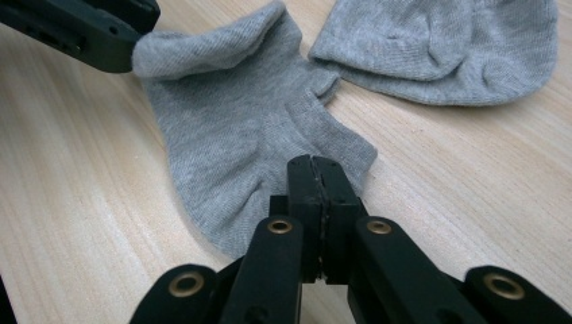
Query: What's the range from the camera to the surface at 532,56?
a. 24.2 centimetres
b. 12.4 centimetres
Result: b. 12.4 centimetres
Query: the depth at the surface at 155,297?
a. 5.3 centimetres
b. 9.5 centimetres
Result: a. 5.3 centimetres
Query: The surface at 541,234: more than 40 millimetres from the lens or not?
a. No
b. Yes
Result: b. Yes
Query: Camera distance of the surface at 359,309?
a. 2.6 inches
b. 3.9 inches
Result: a. 2.6 inches
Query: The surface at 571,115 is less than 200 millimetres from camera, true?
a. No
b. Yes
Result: b. Yes
